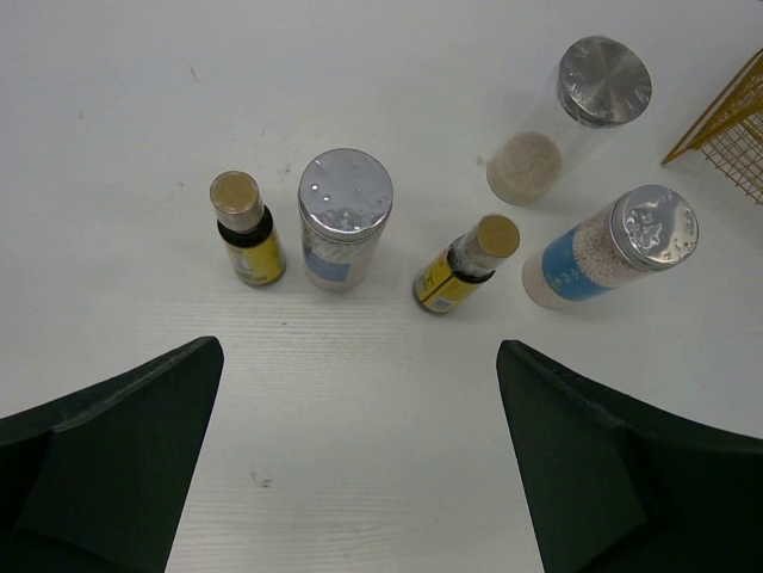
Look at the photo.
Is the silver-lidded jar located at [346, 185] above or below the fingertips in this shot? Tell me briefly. In the shot, the silver-lidded jar located at [346, 185] is above the fingertips.
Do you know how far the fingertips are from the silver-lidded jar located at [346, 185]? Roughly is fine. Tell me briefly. The silver-lidded jar located at [346, 185] sits 15 cm from the gripper's fingertips.
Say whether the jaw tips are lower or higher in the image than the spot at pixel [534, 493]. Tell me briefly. The jaw tips are higher in the image.
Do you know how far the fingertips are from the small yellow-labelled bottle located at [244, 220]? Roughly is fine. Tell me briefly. The small yellow-labelled bottle located at [244, 220] sits 16 cm from the gripper's fingertips.
